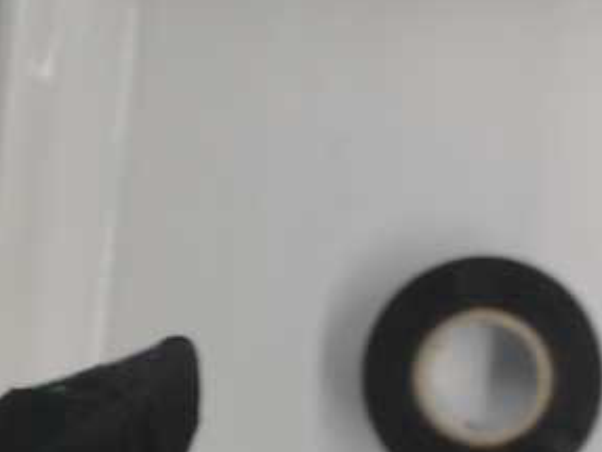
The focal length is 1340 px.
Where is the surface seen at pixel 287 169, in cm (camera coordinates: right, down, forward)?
(-0.4, -1.7, 39.8)

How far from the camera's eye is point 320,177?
0.396 metres

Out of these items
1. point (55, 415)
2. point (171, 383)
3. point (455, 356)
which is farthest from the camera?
point (455, 356)

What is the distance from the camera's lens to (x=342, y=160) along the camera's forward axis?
39.6 cm

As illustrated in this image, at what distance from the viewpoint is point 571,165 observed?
38.3 cm

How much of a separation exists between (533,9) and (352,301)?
100mm

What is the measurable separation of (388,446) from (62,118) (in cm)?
13.2

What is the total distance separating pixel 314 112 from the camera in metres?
0.398

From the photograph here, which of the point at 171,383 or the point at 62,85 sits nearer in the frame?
the point at 171,383

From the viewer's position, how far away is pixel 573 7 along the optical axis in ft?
1.266

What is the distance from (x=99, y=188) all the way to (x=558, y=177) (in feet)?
0.442

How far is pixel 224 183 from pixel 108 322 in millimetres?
54

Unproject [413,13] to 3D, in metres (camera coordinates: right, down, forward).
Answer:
(0.033, -0.062, 0.395)

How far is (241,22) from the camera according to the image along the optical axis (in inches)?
15.91

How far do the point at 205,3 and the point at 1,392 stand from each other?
0.128 m

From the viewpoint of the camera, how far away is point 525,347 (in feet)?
1.213

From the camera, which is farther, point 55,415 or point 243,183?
point 243,183

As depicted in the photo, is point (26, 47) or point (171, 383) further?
point (26, 47)

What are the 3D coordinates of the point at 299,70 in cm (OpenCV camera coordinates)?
(0.0, -4.6, 40.0)

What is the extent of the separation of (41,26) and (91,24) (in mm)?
21

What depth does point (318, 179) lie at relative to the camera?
1.301ft

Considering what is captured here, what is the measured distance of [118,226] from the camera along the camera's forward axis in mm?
406

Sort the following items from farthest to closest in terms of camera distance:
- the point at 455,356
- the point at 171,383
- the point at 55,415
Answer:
the point at 455,356 → the point at 171,383 → the point at 55,415
